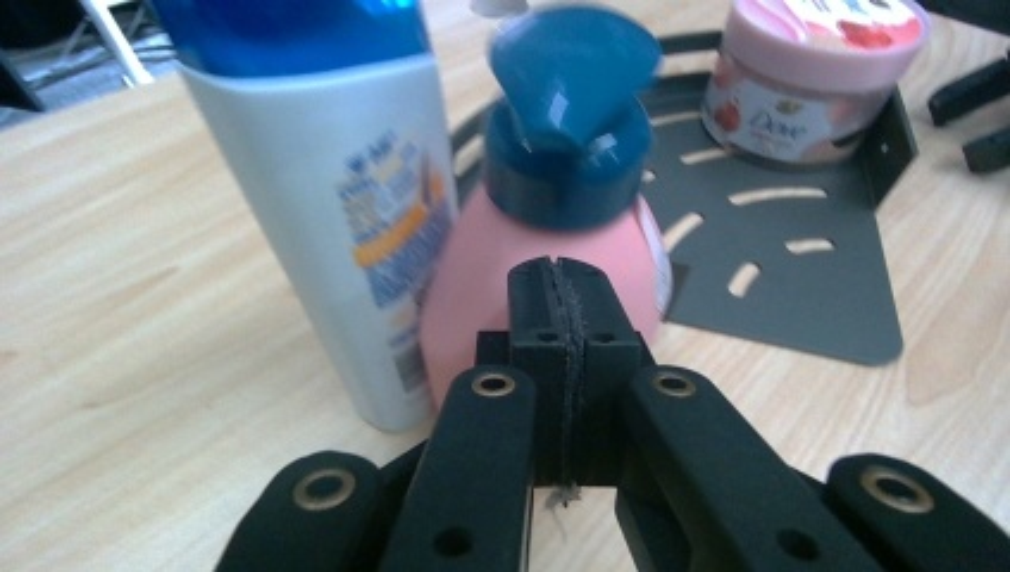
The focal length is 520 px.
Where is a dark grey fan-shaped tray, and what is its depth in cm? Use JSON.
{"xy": [770, 229], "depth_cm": 26.9}
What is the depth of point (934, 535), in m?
0.050
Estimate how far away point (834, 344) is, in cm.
22.4
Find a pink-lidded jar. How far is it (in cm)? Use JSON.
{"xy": [815, 53], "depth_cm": 24.7}
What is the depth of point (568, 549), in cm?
17.5
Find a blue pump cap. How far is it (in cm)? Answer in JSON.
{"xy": [239, 39], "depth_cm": 9.2}
